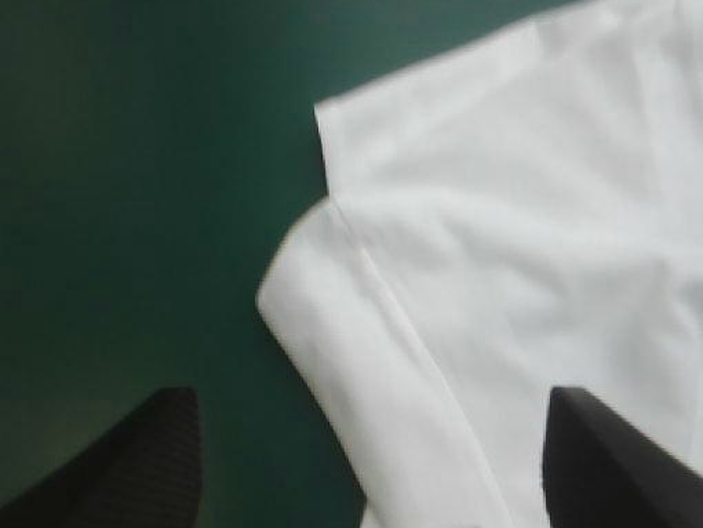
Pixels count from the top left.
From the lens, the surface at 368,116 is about thirty centimetres away.
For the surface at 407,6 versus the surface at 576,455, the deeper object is the surface at 407,6.
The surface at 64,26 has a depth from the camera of thirty-two centimetres.
